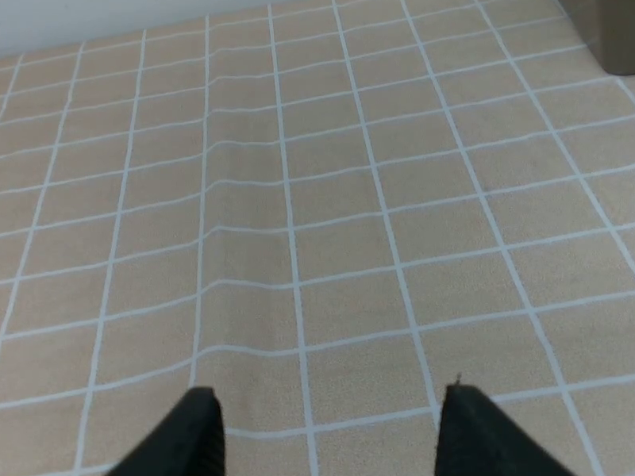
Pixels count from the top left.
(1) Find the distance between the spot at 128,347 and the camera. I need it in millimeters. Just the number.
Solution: 312
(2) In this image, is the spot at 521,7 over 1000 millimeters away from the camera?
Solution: No
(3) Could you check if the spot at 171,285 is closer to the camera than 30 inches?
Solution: Yes
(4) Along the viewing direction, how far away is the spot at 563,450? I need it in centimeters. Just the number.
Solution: 25.0
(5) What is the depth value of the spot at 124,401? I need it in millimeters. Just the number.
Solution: 289
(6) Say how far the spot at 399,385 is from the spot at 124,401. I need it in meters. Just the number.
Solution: 0.111
